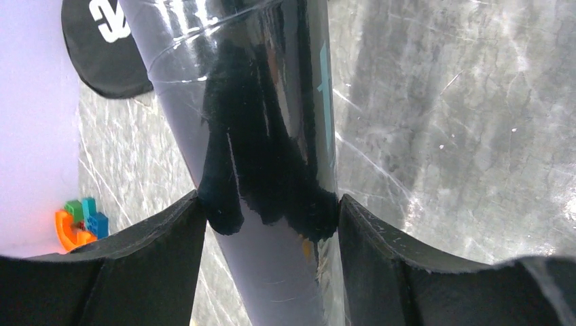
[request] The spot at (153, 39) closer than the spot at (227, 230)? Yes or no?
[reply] yes
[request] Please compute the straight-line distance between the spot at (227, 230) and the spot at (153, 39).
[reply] around 3.1 inches
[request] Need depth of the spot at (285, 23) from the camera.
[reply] around 3.6 inches
